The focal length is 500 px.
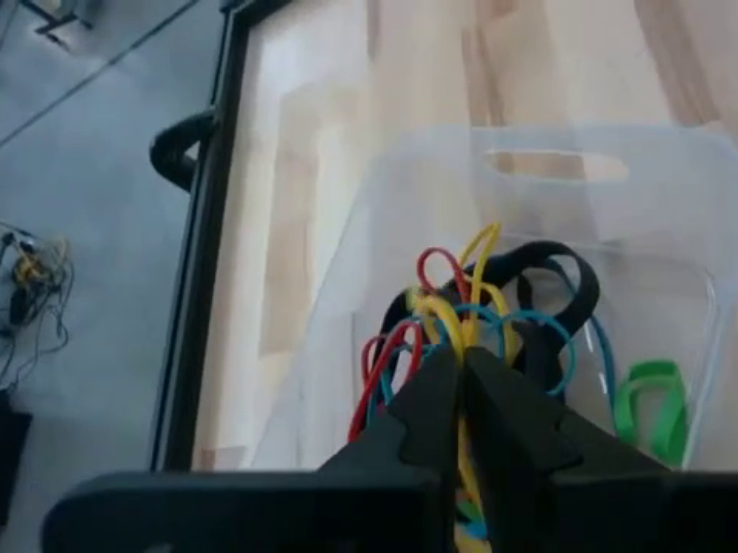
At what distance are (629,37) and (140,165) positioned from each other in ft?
8.497

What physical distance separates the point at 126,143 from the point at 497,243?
9.228 ft

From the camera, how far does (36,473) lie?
6.824 feet

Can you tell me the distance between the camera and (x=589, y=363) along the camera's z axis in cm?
20.4

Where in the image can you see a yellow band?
(449, 314)

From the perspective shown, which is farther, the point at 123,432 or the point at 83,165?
the point at 83,165

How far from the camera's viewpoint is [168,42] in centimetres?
281.5

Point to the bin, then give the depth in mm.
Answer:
(720, 200), 198 mm

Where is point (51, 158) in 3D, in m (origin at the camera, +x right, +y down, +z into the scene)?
(-1.887, -0.703, 3.156)

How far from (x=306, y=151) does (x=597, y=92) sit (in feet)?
0.683

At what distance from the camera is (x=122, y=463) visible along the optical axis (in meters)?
1.796

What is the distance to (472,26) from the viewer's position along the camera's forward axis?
1.056 ft

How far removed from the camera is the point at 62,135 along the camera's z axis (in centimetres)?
319.0

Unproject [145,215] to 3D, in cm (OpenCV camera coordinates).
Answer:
(-98.0, -26.8, 229.9)

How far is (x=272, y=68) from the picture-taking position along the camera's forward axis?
447mm

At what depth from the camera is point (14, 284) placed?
2.736 m

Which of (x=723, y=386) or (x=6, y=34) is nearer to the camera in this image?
(x=723, y=386)

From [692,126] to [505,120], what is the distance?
9.8cm

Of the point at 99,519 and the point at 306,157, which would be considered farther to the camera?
the point at 306,157
